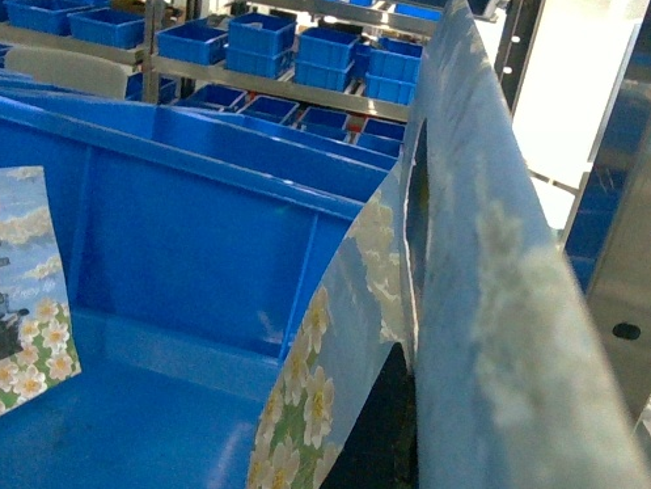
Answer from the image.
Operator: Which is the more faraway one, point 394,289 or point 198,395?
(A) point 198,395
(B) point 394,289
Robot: (A) point 198,395
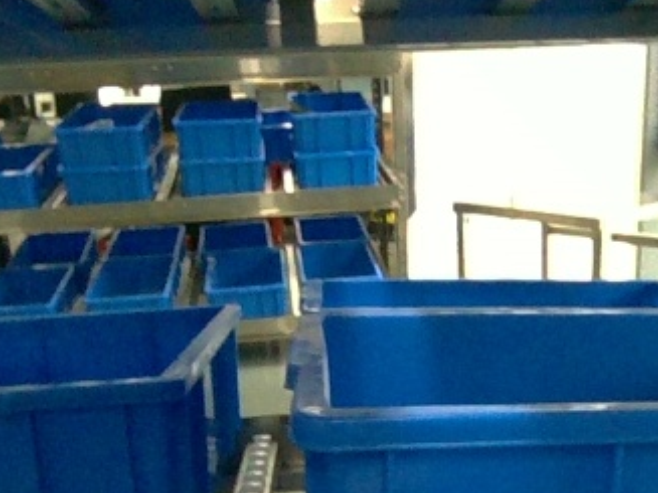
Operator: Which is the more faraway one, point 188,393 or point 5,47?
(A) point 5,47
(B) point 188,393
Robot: (A) point 5,47
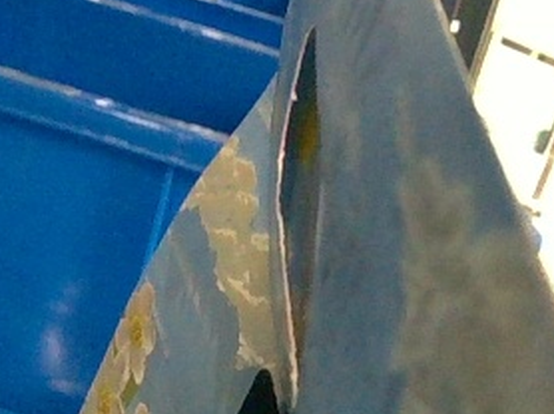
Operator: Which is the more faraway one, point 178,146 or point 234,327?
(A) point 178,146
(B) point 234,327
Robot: (A) point 178,146
